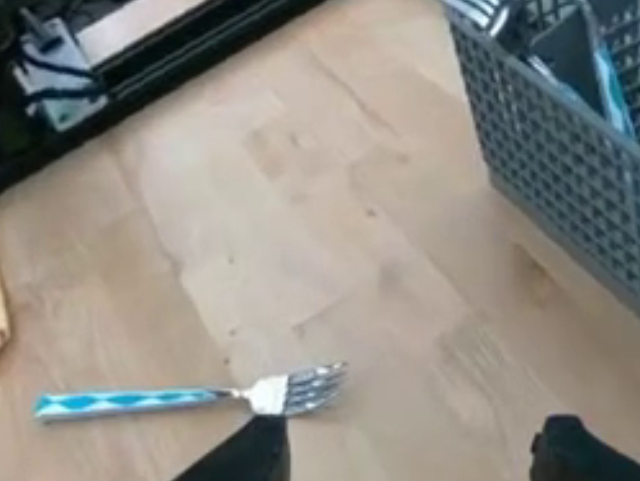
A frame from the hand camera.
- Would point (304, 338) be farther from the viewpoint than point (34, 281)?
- no
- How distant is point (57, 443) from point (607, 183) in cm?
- 35.8 centimetres
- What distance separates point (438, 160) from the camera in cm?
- 57.6 centimetres
